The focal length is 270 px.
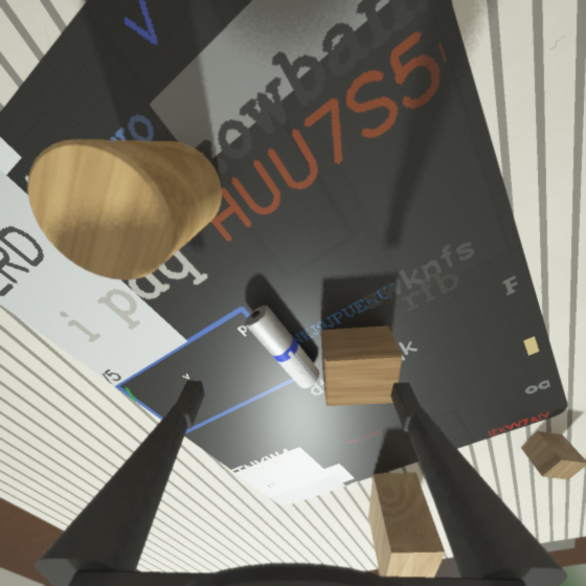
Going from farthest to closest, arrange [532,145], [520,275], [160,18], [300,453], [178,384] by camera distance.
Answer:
[300,453]
[178,384]
[520,275]
[532,145]
[160,18]

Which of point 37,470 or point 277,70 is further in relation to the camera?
point 37,470

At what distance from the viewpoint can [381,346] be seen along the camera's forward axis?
0.17 meters

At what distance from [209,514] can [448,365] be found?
0.32 m

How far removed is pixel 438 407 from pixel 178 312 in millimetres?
221

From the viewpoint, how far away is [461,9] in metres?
0.11

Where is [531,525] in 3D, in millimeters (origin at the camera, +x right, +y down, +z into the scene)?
(288, 282, 327)

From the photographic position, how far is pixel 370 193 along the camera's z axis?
0.476 ft

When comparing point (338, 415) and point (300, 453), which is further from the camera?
point (300, 453)

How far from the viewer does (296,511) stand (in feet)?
1.03

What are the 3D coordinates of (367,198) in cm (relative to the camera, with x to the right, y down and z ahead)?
(4.1, -5.1, 14.7)

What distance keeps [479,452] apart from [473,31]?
0.32 metres

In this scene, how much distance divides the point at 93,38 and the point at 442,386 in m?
0.29

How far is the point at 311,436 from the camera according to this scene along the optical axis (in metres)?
0.25

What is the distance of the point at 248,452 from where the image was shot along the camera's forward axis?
10.22 inches

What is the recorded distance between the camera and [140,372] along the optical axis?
0.21 metres

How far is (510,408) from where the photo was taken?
0.23 m
